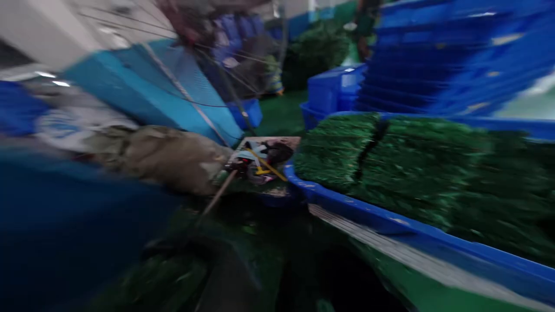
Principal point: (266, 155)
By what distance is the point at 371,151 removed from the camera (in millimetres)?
329

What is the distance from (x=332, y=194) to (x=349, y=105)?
4.733ft

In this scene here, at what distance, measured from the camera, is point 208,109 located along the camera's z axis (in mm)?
1209

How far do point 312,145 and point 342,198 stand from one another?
18.7 centimetres

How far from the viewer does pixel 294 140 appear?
2.566ft

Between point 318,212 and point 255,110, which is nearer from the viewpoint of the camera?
point 318,212

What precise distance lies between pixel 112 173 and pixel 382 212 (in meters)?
1.298

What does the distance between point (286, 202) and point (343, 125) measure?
0.715 meters

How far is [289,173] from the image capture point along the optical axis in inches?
15.41

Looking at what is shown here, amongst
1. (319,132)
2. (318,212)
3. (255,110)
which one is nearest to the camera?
(319,132)

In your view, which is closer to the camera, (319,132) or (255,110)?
(319,132)

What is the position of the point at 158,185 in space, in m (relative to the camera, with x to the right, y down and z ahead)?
(-0.702, 0.255, 0.884)

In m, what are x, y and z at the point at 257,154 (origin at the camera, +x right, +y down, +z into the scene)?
(-0.055, -0.012, 0.795)

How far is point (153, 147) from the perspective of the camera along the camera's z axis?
2.875 feet

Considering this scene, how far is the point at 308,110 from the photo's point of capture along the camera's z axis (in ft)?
3.971

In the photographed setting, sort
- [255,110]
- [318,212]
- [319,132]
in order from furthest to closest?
[255,110] → [318,212] → [319,132]

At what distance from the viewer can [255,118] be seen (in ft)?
6.105

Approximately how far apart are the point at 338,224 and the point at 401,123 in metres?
0.785

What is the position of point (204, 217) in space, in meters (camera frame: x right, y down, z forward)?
(-0.191, 0.250, 0.420)

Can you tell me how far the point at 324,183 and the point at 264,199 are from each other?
2.070 feet

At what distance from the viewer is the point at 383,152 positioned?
31.5cm

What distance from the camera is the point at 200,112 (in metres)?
1.197
